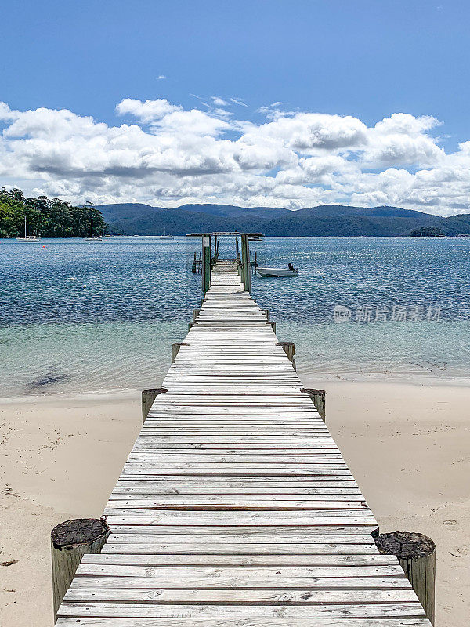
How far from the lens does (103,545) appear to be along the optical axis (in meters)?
3.43

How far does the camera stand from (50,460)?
26.4 feet

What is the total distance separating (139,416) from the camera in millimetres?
10125

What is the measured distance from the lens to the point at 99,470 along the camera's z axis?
305 inches

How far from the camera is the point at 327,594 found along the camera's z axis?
2.99 meters

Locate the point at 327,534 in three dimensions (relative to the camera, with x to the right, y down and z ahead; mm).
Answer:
(611, 1470, 3584)

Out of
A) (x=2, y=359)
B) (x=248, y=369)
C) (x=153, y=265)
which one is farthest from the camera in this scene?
(x=153, y=265)

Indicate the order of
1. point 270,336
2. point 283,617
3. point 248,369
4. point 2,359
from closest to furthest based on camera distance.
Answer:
point 283,617 < point 248,369 < point 270,336 < point 2,359

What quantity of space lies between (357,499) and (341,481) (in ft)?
1.08

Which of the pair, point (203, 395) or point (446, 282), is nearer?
point (203, 395)

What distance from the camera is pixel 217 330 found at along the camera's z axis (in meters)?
11.6

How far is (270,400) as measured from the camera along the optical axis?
6.65 m

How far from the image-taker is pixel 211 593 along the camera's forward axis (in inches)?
117

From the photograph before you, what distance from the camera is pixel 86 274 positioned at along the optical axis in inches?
1954

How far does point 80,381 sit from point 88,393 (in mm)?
1260

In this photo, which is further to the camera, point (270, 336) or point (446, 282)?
point (446, 282)

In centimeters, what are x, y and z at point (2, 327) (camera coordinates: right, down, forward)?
(-877, 55, 2038)

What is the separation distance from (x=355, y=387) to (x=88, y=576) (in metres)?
9.91

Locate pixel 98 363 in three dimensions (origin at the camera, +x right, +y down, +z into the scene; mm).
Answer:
(-3763, 1369, 14852)

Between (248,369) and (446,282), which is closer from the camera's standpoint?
(248,369)

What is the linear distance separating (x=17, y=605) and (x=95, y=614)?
2.33 metres

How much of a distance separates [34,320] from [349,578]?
69.5 ft

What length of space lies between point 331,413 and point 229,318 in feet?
12.4
